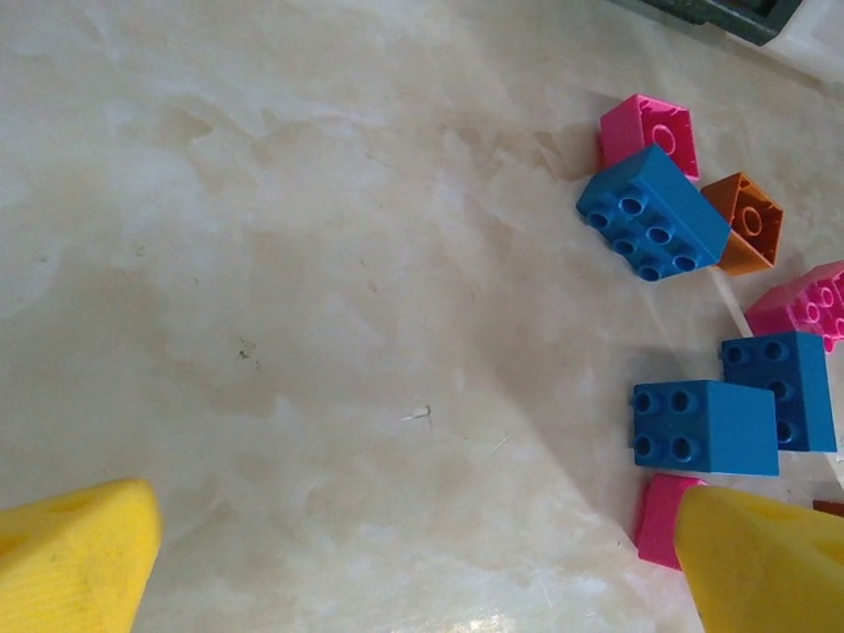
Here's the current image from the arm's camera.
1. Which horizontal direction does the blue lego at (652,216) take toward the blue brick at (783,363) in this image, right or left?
Right
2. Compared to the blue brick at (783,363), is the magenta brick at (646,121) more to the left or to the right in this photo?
Left
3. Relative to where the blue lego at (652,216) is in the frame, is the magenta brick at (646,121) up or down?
Up
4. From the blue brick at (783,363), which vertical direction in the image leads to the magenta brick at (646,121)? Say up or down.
Up
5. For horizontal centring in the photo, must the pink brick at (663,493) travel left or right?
Left
